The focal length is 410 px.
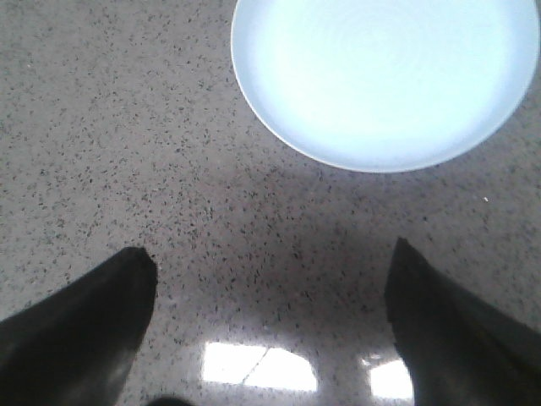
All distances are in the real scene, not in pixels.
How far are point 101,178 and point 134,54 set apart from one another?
9.4 centimetres

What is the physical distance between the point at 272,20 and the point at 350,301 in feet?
0.63

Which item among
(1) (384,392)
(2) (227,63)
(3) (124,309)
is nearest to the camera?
(3) (124,309)

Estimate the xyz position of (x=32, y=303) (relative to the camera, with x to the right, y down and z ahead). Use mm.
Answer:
(-151, 75, 264)

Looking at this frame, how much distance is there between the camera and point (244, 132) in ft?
0.90

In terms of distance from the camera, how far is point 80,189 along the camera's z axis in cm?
28.2

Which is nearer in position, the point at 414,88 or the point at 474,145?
the point at 474,145

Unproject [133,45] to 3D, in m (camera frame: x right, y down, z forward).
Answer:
(-0.101, -0.102, 0.306)

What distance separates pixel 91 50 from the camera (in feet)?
1.02

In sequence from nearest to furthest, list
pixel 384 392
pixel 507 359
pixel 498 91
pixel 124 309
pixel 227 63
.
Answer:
pixel 507 359, pixel 124 309, pixel 384 392, pixel 498 91, pixel 227 63

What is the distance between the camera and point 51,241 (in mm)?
275

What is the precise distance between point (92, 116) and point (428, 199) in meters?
0.23

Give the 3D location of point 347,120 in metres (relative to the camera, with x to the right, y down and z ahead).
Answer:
(0.049, -0.041, 0.265)

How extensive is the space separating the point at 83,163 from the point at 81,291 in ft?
0.74

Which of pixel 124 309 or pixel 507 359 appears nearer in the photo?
pixel 507 359

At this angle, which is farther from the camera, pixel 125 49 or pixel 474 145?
pixel 125 49

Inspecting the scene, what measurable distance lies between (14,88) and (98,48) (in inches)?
2.76

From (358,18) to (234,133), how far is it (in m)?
0.12

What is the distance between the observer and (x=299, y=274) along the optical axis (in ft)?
0.81

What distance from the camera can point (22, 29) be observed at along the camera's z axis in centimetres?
32.8

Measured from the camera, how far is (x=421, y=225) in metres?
0.24

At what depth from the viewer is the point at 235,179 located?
10.54 inches

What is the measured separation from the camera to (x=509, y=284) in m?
0.23
